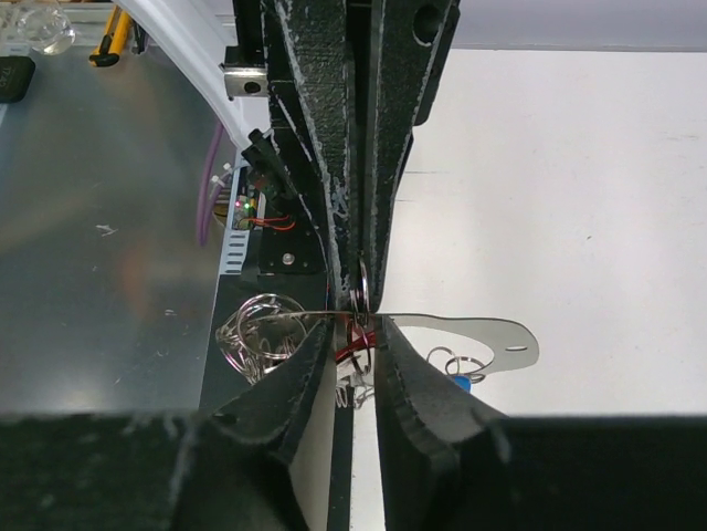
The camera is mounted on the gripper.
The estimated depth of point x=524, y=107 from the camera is 63 centimeters.
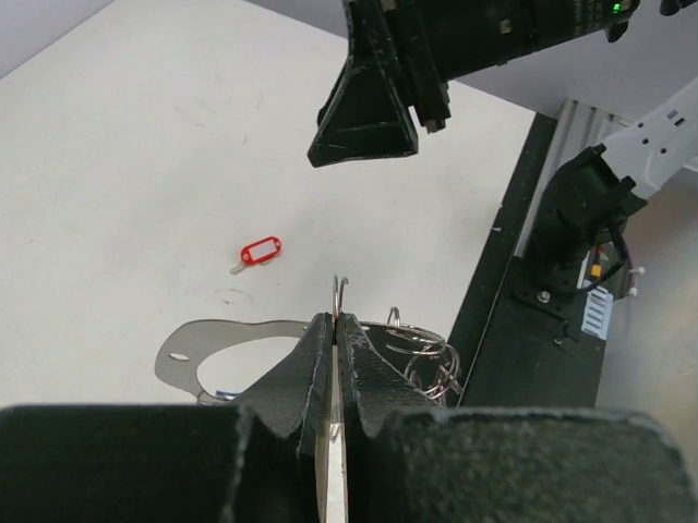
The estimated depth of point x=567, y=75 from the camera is 73 centimeters.
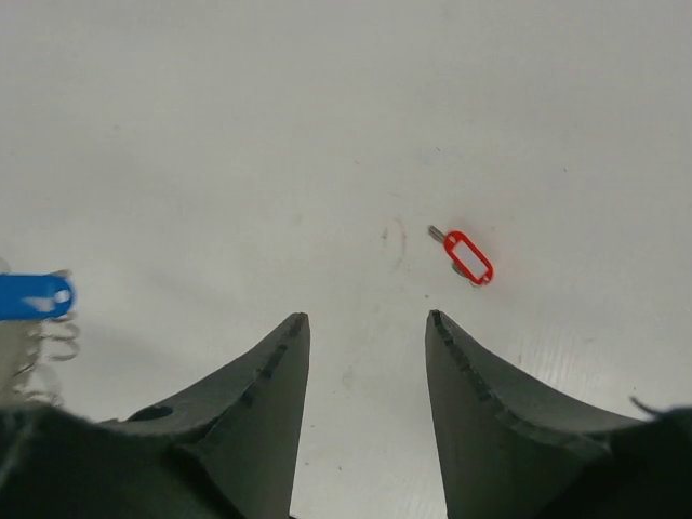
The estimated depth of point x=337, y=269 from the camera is 39 centimeters.
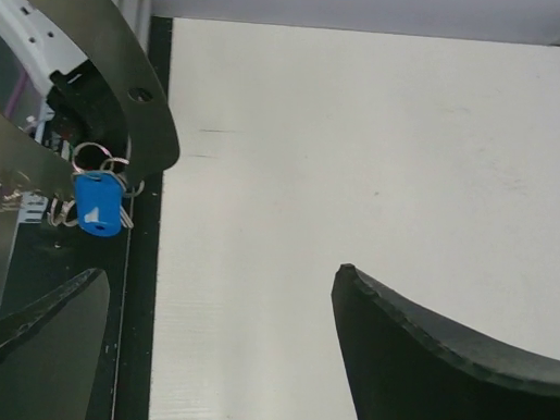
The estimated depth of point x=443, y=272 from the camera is 59 centimeters.
